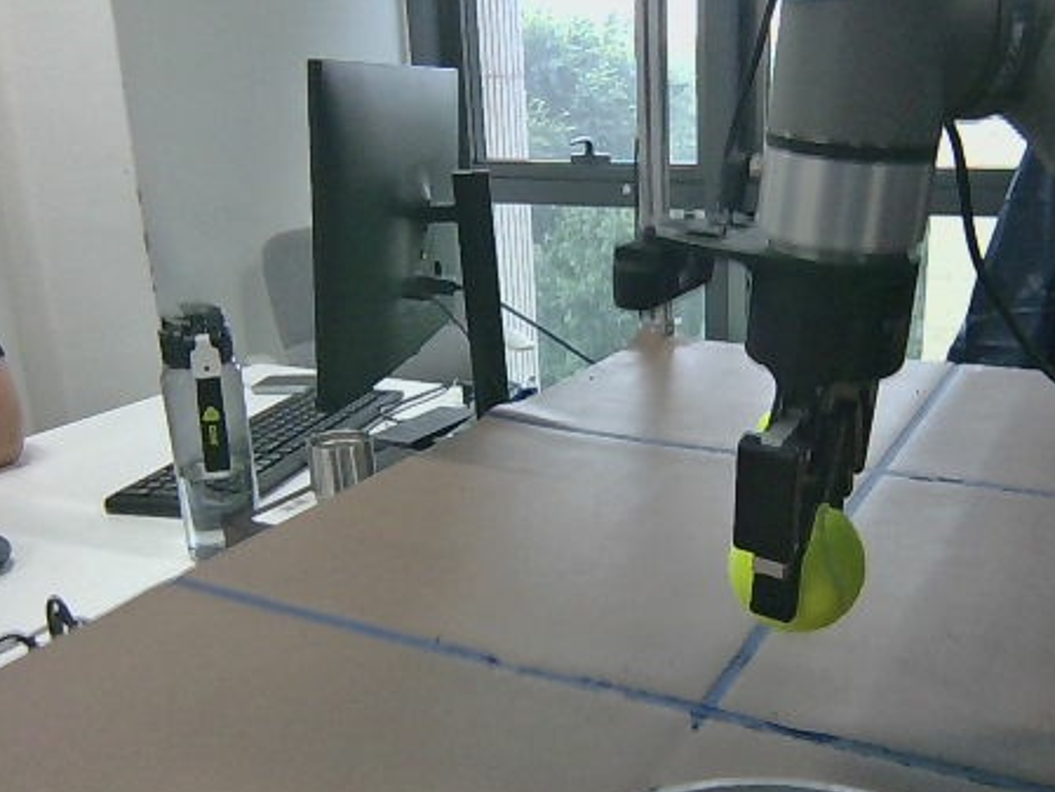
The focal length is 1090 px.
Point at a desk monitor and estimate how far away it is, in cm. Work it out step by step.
Location: (379, 116)
Edge pixels: (382, 63), (386, 376)
Apparent span = sqrt((386 - 382)**2 + (376 - 63)**2) = 313 px
Actual span ~ 31.3 cm
Distance from the camera = focal length * actual span / apparent span = 1090 * 31.3 / 313 = 109.0 cm
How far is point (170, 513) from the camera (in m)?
1.13
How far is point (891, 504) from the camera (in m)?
0.89
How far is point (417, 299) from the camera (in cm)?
121.6
